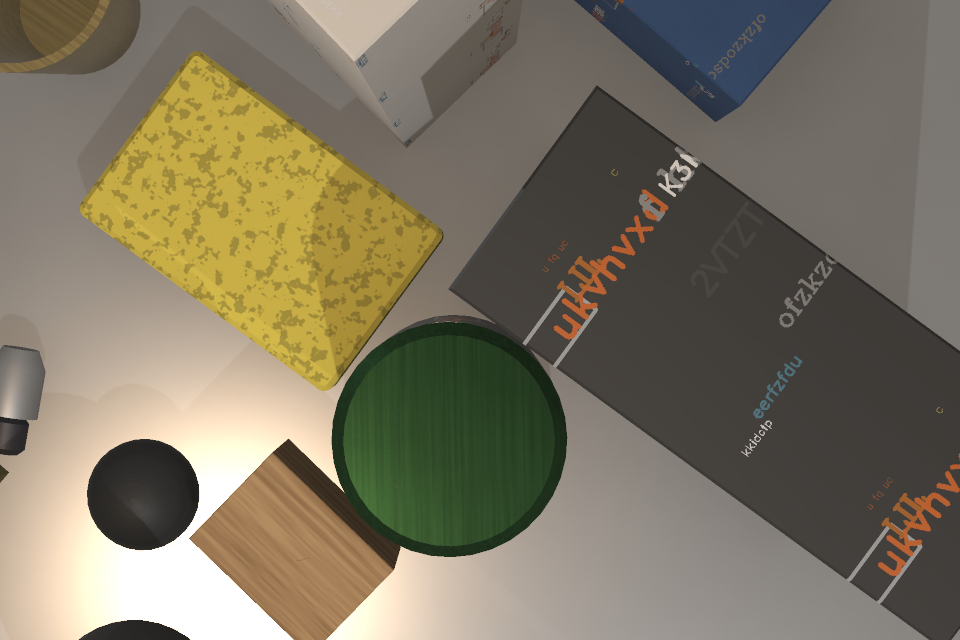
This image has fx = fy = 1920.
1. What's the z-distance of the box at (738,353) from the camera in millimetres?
485
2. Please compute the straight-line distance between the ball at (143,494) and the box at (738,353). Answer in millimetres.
265
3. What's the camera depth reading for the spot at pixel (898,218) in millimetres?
706
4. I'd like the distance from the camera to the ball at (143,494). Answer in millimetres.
669
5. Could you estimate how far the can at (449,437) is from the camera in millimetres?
598
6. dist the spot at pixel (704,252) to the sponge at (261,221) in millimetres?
240
